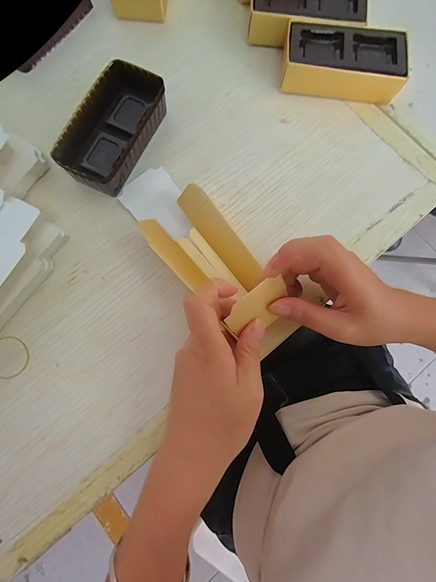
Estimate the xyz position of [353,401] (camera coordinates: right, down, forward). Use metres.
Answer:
(0.165, 0.134, 0.345)

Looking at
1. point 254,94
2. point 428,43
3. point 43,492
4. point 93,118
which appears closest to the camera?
point 43,492

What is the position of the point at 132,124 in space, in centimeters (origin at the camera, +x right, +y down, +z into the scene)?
(-8.2, -15.9, 27.2)

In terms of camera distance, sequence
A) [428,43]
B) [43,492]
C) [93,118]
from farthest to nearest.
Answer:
[428,43]
[93,118]
[43,492]

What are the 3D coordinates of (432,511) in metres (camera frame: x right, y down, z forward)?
(0.133, 0.137, 0.176)

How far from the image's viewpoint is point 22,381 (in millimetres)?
238

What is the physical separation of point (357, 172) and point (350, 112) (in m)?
0.070

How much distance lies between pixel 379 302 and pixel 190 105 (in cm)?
26.0

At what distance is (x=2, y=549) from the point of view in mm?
214

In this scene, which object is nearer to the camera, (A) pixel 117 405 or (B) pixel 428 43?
(A) pixel 117 405

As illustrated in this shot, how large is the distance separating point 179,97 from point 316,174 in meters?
0.161

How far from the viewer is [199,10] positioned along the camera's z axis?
32.0 cm

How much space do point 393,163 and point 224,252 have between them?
0.643 ft

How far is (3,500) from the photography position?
22.2cm

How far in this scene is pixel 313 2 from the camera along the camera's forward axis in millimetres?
285

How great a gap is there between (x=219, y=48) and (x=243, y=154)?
13.1cm

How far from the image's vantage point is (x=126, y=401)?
0.778 feet

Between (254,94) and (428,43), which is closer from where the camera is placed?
(254,94)

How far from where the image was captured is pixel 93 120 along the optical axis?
26.0 cm

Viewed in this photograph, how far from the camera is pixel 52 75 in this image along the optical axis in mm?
302

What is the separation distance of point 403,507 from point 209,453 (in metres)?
0.137

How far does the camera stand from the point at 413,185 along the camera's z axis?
277 mm

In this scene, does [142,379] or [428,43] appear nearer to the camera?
[142,379]
